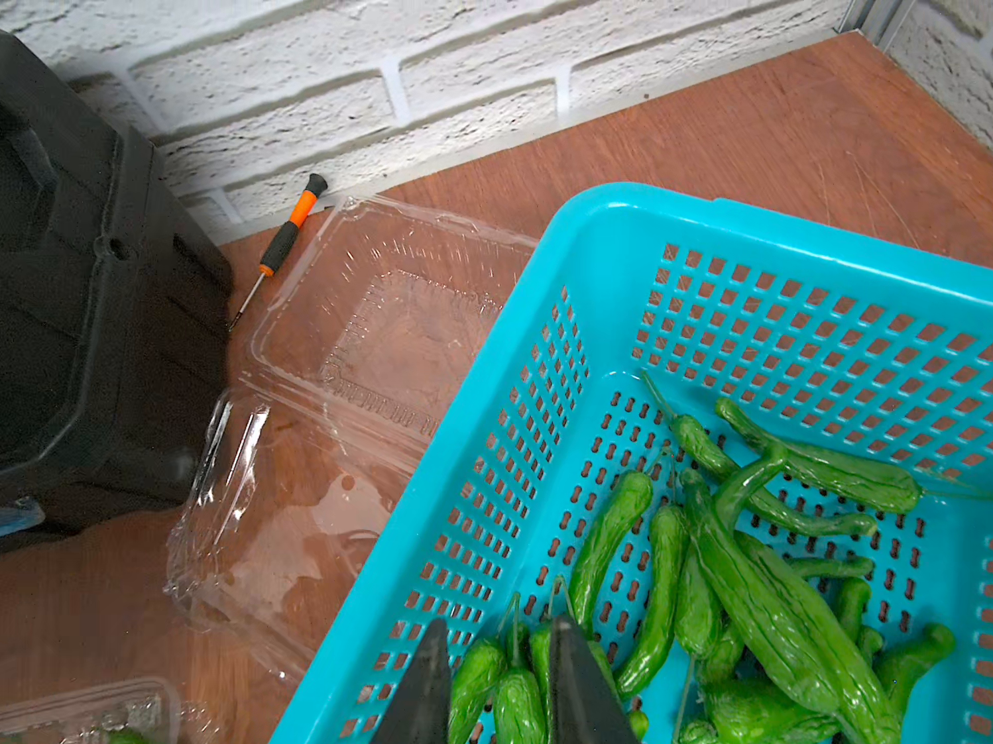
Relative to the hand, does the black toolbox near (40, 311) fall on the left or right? Left.
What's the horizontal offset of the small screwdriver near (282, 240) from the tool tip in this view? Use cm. 18.5 cm left.
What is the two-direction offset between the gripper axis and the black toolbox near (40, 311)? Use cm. 20.4 cm left, then 3.2 cm up.
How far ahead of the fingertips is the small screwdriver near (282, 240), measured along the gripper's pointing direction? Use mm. 304 mm.
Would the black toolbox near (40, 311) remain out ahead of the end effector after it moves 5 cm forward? Yes.
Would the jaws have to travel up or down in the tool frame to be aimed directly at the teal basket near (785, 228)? Up.
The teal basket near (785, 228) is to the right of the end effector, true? Yes.
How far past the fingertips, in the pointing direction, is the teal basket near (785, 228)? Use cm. 12.6 cm.
